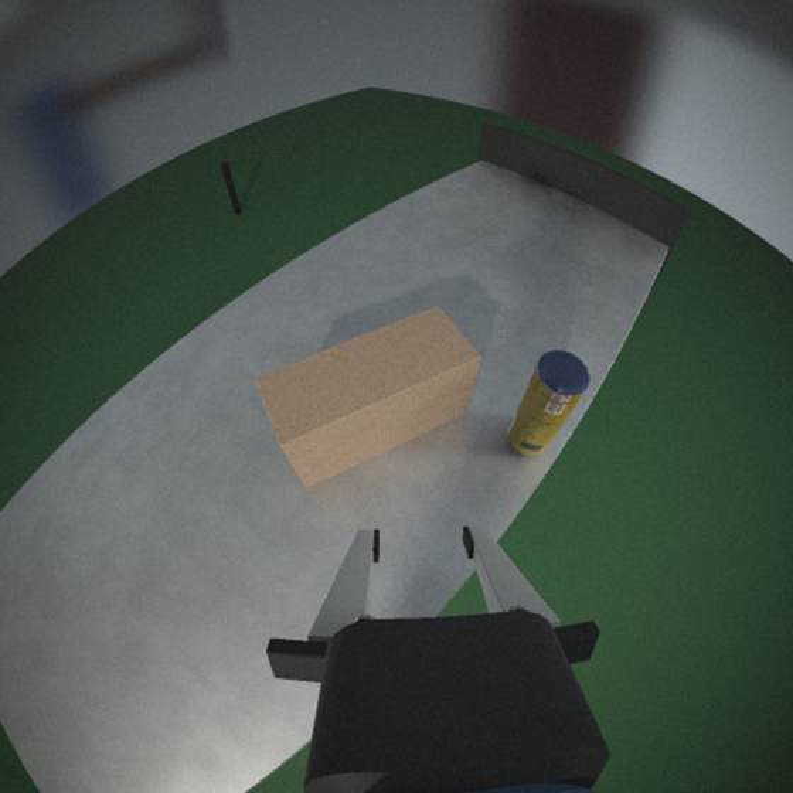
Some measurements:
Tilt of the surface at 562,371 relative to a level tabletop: 0°
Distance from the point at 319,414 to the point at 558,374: 21.9 centimeters
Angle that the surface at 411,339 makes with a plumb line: 90°
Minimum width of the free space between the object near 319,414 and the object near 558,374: 5.3 centimeters
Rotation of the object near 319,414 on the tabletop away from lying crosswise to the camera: 28°
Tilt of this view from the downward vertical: 34°
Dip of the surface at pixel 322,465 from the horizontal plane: 90°
